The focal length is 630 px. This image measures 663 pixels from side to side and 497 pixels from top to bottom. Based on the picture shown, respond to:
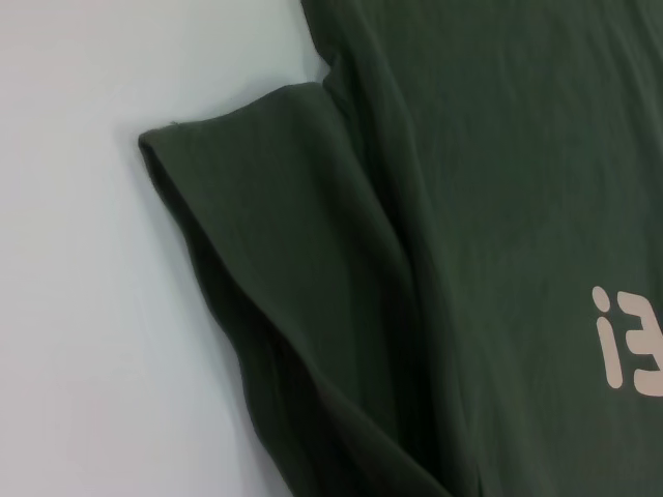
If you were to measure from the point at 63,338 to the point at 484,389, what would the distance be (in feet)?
0.456

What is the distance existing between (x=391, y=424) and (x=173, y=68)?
0.464ft

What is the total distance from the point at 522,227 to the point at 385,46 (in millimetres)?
104

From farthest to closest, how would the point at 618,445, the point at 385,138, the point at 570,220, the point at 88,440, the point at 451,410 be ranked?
1. the point at 570,220
2. the point at 618,445
3. the point at 385,138
4. the point at 451,410
5. the point at 88,440

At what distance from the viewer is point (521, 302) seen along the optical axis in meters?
0.273

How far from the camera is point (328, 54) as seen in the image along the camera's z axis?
26.1cm

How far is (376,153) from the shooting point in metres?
0.241

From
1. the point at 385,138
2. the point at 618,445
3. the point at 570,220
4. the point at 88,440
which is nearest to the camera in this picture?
the point at 88,440

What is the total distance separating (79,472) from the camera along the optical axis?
158 millimetres

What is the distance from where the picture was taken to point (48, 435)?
0.157 meters

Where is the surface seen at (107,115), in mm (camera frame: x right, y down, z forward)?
(-67, -43, 198)

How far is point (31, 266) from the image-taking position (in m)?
0.169

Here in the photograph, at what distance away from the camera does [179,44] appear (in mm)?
224

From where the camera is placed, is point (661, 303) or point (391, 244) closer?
point (391, 244)

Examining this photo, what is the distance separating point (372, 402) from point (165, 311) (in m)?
0.074

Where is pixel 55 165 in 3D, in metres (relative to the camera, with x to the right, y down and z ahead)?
(-0.077, -0.025, 0.183)

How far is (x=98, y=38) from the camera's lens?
206mm

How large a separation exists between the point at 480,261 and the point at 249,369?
118mm

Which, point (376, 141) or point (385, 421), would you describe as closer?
point (385, 421)

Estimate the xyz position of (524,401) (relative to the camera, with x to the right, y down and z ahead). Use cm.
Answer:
(7.8, 5.8, 24.9)

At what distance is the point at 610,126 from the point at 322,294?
0.851 ft

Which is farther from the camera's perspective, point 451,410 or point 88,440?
point 451,410

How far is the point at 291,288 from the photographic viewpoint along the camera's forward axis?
209 mm
